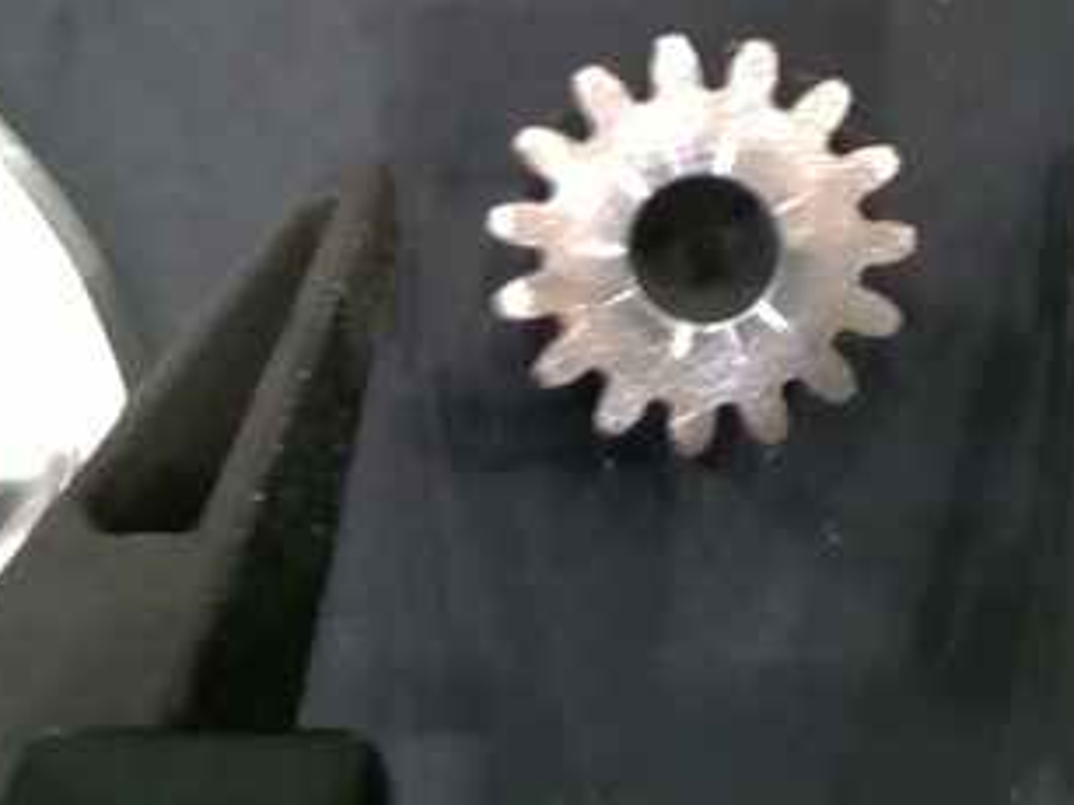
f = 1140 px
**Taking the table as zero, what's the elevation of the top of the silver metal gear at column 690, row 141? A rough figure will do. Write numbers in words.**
two centimetres

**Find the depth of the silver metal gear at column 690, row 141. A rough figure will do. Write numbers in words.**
twelve centimetres

